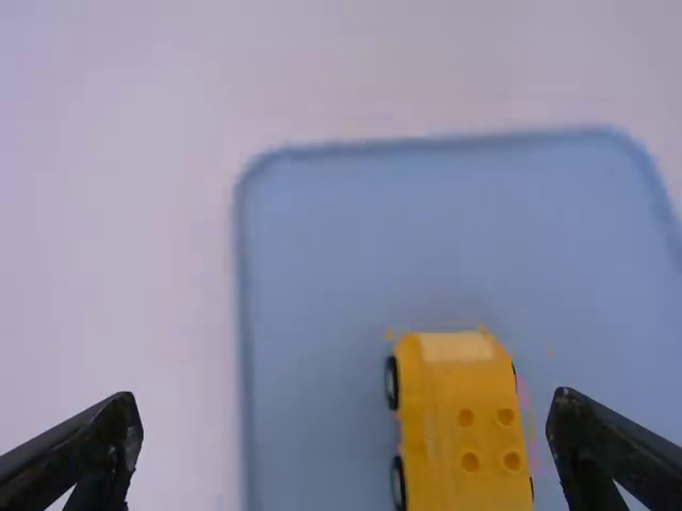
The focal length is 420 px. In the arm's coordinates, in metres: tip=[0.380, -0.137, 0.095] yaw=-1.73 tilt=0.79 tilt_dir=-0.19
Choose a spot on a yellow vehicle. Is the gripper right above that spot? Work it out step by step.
Yellow vehicle: pixel (460, 460)
Where the gripper would land: (339, 410)
Gap right in the image ≈ 0.045 m
Gap up in the image ≈ -0.018 m
Image right, in the arm's axes = (cos(yaw), sin(yaw)) = (cos(-1.73), sin(-1.73)) = (-0.159, -0.987)
Image up, in the arm's axes = (-sin(yaw), cos(yaw)) = (0.987, -0.159)
Move = gap right × image right + gap up × image up = 0.045 × (-0.159, -0.987) + (-0.018) × (0.987, -0.159) = (-0.025, -0.042) m
New position = tip + move = (0.380, -0.137) + (-0.025, -0.042) = (0.355, -0.179) m
Distance to move = √((-0.025)² + (-0.042)²) = 0.049 m
Lined up (within 0.02 m)? 0.049 ≥ 0.02, so no
